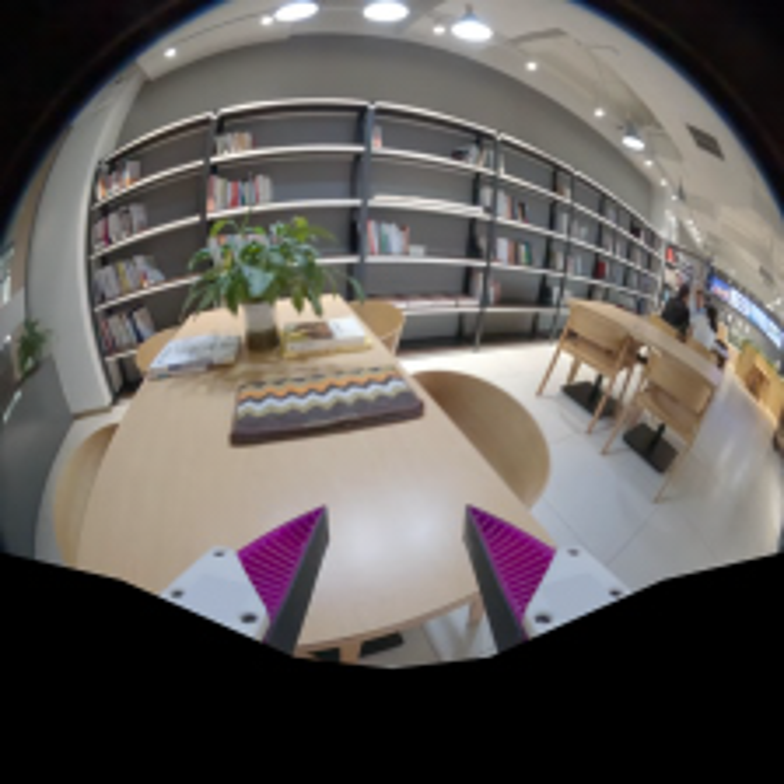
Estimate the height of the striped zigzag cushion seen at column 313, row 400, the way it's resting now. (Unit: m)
0.021
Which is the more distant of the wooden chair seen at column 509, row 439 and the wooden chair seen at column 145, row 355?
wooden chair seen at column 145, row 355
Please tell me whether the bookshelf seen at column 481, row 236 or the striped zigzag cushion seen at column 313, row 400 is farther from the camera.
bookshelf
